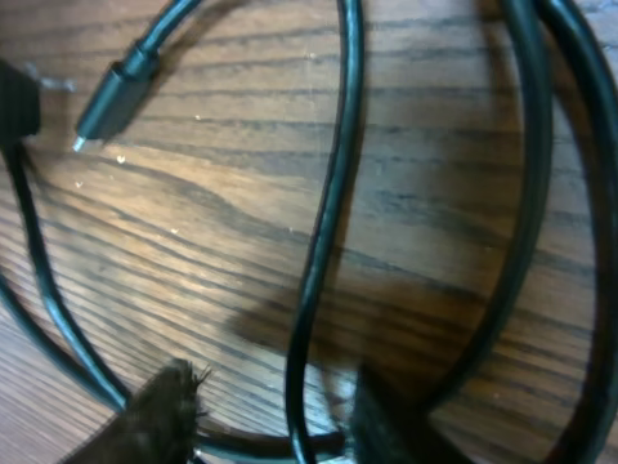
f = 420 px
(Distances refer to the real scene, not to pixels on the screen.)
- Euclidean the point at (561, 74)–the point at (446, 165): 24 millimeters.
- the point at (446, 165) distance from lens: 85 millimeters.
- viewer distance to the point at (291, 54): 93 millimeters.
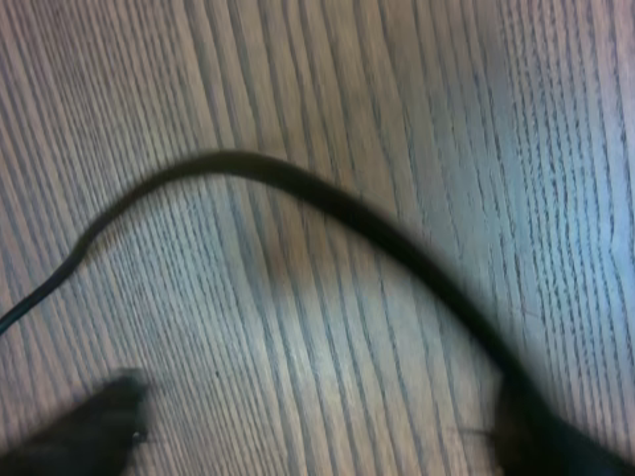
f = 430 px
- Euclidean the point at (281, 107)–the point at (66, 163): 87 millimeters.
- the point at (212, 228) distance from lens: 172 millimeters.
- viewer distance to the point at (216, 188): 169 millimeters.
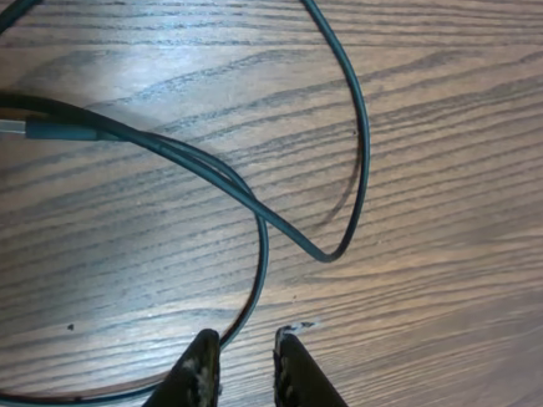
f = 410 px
- Euclidean the point at (488, 332)–the point at (219, 158): 256 millimeters.
- the point at (351, 260) distance from lens: 239 millimeters.
- viewer distance to the point at (488, 332): 313 millimeters.
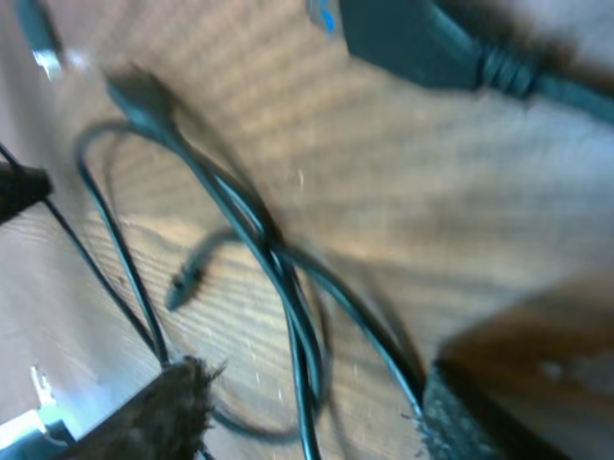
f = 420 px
- Euclidean the point at (4, 378)–the point at (242, 303): 861 millimeters.
- the point at (4, 378) distance from lens: 780 millimeters.
- viewer distance to the point at (408, 97): 80 millimeters.
